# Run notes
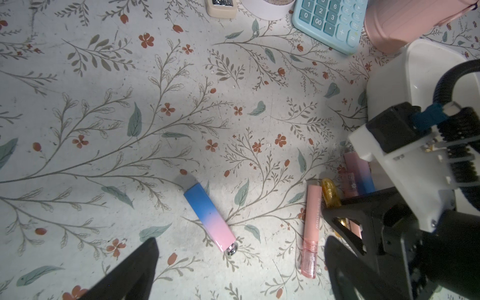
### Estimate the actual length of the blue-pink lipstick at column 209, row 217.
roughly 8.0cm

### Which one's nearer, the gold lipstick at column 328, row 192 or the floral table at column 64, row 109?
the floral table

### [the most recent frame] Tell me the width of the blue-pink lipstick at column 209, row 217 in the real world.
roughly 2.0cm

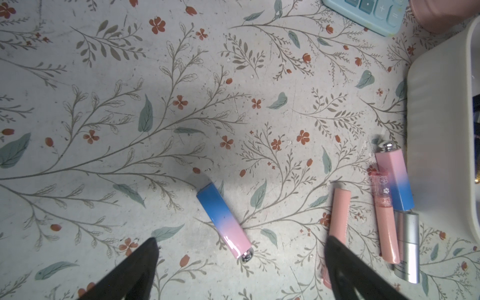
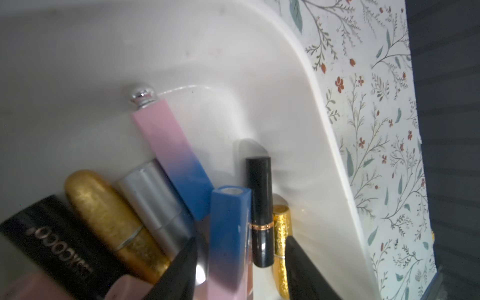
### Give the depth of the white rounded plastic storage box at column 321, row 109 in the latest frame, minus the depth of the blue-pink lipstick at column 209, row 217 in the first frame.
-8.7cm

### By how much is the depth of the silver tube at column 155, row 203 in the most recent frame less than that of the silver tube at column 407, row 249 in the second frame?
11.5cm

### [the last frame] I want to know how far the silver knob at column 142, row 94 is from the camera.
roughly 8.5cm

